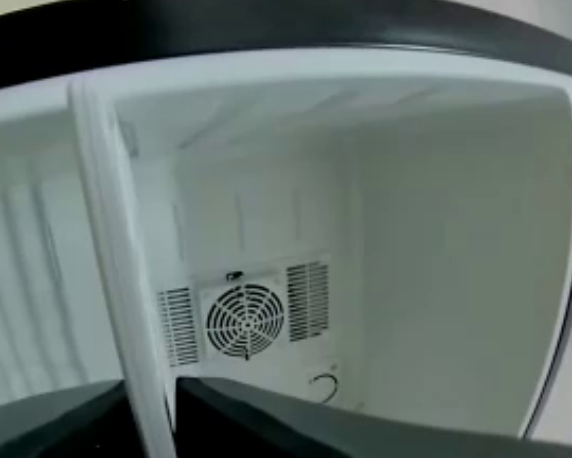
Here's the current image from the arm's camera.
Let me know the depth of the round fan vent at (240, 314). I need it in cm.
Its depth is about 32.6 centimetres.

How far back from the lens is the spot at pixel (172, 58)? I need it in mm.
I'd estimate 86 millimetres.

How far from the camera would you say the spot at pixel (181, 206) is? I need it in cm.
The spot at pixel (181, 206) sits about 28.4 centimetres away.

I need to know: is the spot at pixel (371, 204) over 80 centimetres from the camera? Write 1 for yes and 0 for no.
0

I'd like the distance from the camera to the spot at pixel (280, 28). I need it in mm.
Close to 81 millimetres.

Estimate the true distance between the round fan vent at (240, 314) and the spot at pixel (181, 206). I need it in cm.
roughly 12.8 centimetres

